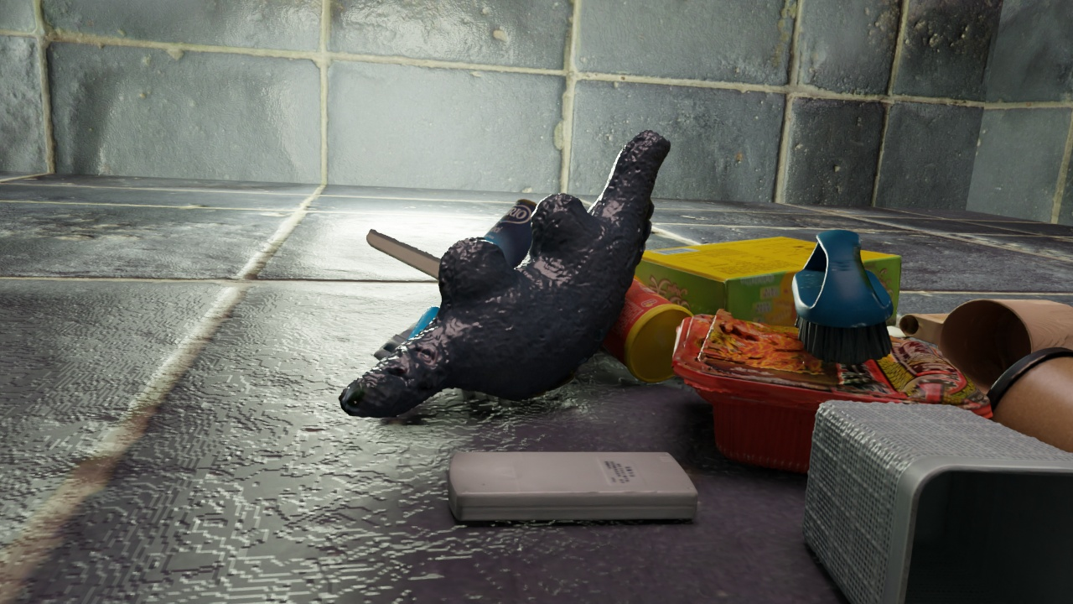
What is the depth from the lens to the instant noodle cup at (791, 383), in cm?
52.6
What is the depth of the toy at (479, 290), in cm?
59.4
